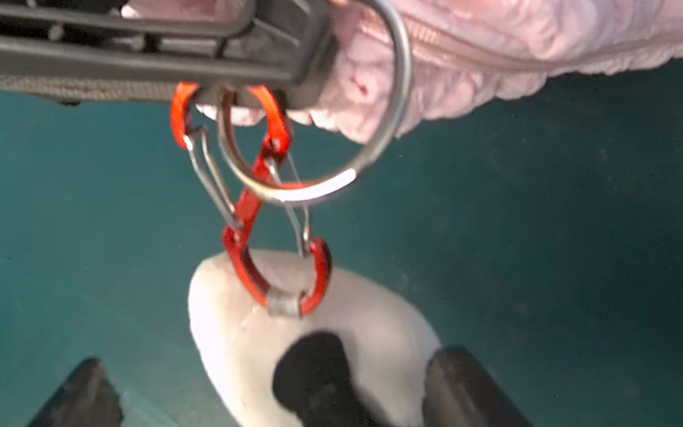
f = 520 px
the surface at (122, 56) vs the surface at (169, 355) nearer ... surface at (122, 56)
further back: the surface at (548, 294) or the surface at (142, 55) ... surface at (548, 294)
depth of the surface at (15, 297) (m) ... 0.370
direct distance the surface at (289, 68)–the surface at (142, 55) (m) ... 0.029
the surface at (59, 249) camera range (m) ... 0.371
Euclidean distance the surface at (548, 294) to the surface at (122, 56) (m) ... 0.241
